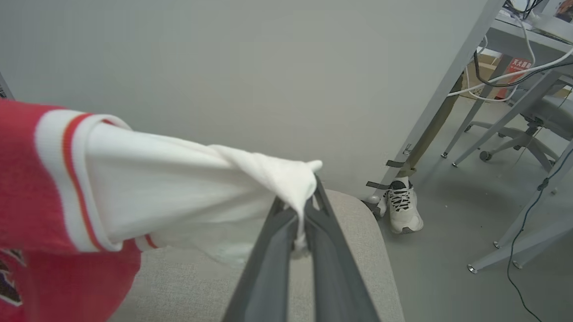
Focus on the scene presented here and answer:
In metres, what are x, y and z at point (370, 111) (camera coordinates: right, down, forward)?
(0.203, -0.118, 0.574)

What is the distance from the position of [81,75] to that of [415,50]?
2.712 feet

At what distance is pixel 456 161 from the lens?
140.5 centimetres

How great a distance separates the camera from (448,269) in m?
0.869

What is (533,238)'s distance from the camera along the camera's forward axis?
72.4 centimetres

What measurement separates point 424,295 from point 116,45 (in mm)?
1144

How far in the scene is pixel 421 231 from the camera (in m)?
0.982

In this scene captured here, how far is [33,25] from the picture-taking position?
22.27 inches

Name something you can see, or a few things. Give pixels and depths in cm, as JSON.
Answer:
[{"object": "white sneaker", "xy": [402, 209], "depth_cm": 86.7}]

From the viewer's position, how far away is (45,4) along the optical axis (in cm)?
52.7

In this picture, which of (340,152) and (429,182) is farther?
(429,182)

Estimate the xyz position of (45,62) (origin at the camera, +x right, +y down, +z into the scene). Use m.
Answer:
(-0.650, -0.266, 0.628)

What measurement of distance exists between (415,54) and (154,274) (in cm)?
60.3

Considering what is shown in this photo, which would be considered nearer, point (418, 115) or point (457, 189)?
point (418, 115)

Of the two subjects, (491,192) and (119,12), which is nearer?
(119,12)

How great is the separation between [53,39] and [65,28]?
0.196 feet

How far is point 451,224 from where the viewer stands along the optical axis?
3.409 ft

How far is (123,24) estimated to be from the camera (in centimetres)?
53.0
